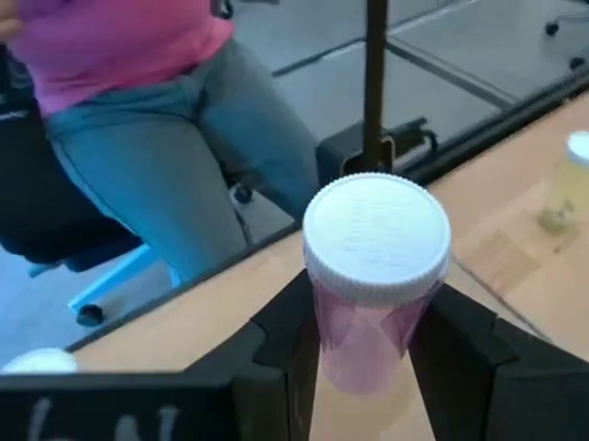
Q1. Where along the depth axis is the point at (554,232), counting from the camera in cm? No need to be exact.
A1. 25

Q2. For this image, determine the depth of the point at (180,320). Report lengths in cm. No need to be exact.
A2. 19

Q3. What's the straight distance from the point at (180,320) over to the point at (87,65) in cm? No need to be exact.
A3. 57

